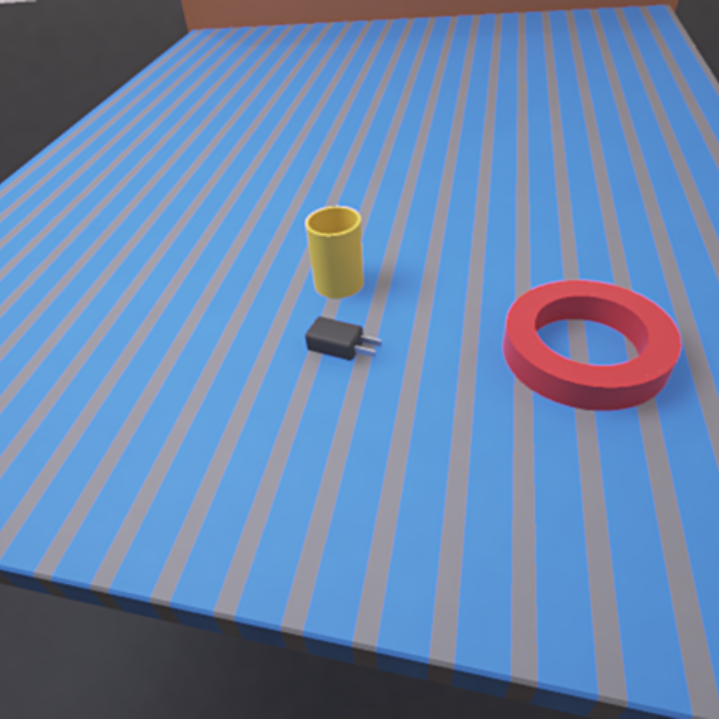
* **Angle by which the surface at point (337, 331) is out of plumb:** 89°
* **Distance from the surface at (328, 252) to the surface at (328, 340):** 8.0 cm
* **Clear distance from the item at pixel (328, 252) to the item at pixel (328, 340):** 4.3 cm
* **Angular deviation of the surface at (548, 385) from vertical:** 0°
